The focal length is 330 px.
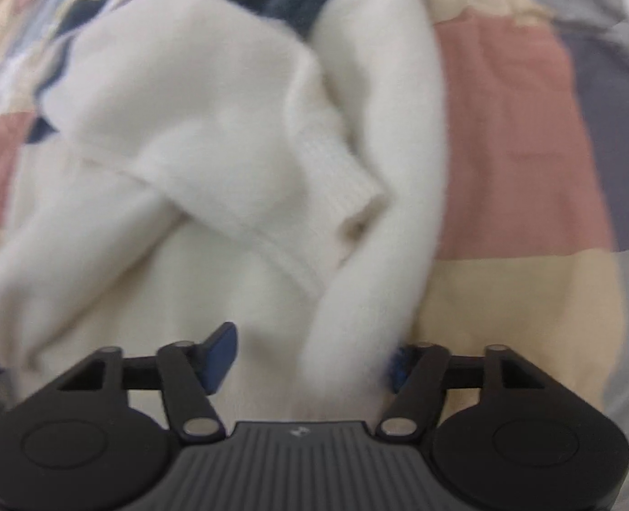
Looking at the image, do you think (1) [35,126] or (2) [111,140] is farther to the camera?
(1) [35,126]

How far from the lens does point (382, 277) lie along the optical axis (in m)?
0.122

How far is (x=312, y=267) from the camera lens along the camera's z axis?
16.2cm

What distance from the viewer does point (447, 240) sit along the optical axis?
171 millimetres

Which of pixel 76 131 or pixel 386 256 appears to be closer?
pixel 386 256

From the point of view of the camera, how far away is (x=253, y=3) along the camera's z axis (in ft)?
0.594

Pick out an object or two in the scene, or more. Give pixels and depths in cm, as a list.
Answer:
- sweater (213,150): 17.7 cm
- bedspread (514,150): 17.0 cm

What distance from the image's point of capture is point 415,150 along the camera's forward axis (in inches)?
5.72

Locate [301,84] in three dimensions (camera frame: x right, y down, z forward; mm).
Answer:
(-7, -95, 172)

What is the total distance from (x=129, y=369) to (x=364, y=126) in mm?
148

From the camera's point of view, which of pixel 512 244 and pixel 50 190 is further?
pixel 50 190

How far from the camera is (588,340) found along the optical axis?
0.435 feet

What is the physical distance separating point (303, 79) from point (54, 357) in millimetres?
247

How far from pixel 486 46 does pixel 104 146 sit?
279 mm

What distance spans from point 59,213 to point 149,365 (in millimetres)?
168

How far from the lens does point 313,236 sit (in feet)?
0.530

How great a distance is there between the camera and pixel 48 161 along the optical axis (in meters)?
0.259

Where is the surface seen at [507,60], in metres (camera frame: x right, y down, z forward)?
(0.137, -0.136, 0.181)
